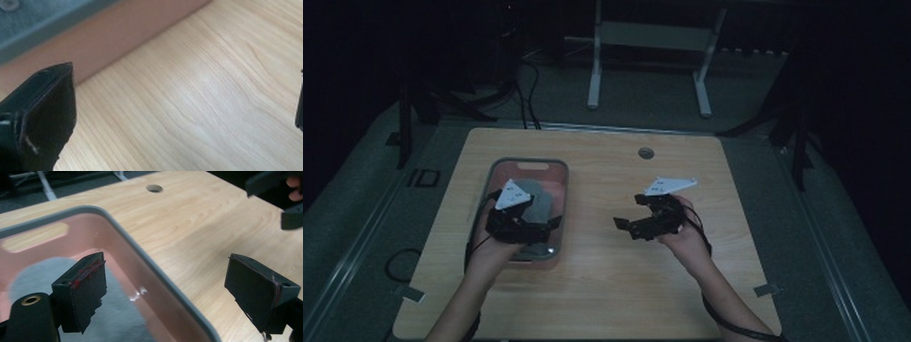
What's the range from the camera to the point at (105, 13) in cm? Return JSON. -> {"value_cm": 23.4}
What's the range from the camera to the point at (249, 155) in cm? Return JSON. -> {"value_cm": 22.2}
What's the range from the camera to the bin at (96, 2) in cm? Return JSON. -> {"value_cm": 21.7}
